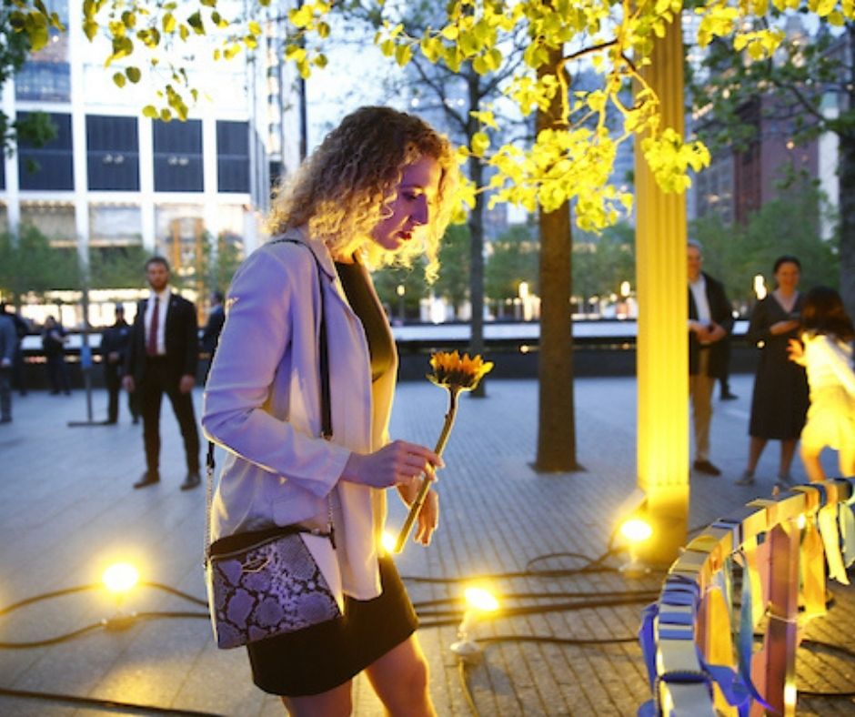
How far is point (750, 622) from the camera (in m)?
2.572
